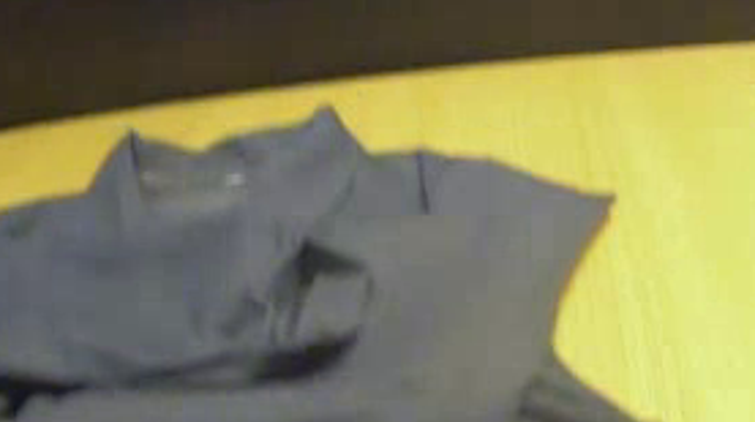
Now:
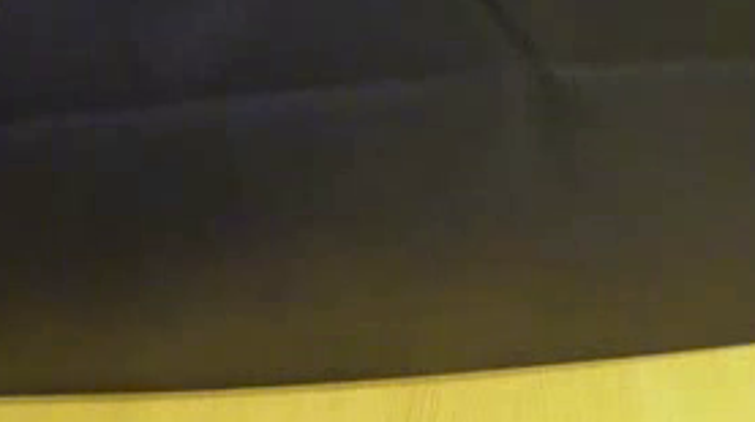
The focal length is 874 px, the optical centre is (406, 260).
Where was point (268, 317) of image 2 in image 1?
[329, 19]
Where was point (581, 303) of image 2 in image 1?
[557, 6]
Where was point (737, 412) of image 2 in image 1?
[673, 81]
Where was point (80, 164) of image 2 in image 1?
out of view
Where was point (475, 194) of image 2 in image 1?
out of view
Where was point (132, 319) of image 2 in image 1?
[225, 27]
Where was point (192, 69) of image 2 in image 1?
out of view
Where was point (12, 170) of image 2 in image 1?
out of view
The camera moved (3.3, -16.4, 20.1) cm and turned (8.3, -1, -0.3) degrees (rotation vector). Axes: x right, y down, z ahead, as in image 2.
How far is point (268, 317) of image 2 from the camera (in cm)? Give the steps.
Same point in image 1: (329, 19)
Lens distortion: too large to triangulate
Estimated depth: about 53.0 cm
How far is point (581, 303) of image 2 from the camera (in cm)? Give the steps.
Same point in image 1: (557, 6)
Lens distortion: too large to triangulate
Estimated depth: about 51.0 cm
